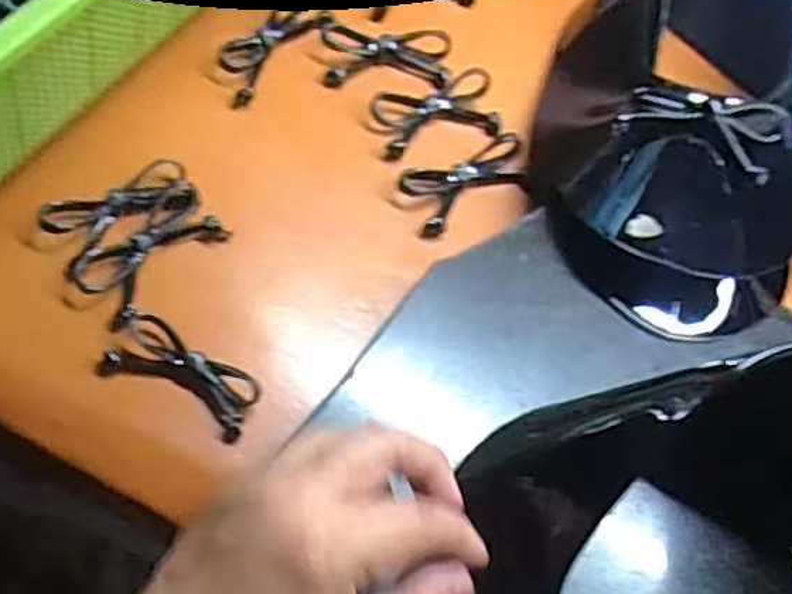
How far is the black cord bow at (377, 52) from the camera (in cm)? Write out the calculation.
Edge pixels: (320, 41), (451, 42)
True size ≈ 7.6 cm
Apparent size = sqrt((451 - 320)^2 + (42 - 41)^2) = 131 px
Focal length ≈ 800 px
Distance from the camera = focal length * true size / apparent size = 800 * 7.6 / 131 = 46.4 cm
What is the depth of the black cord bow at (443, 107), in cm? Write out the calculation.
Edge pixels: (368, 119), (489, 87)
True size ≈ 7.1 cm
Apparent size = sqrt((489 - 368)^2 + (119 - 87)^2) = 125 px
Distance from the camera = focal length * true size / apparent size = 800 * 7.1 / 125 = 45.4 cm
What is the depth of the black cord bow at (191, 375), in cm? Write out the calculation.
Edge pixels: (113, 328), (255, 404)
True size ≈ 7.5 cm
Apparent size = sqrt((255 - 113)^2 + (404 - 328)^2) = 161 px
Distance from the camera = focal length * true size / apparent size = 800 * 7.5 / 161 = 37.3 cm
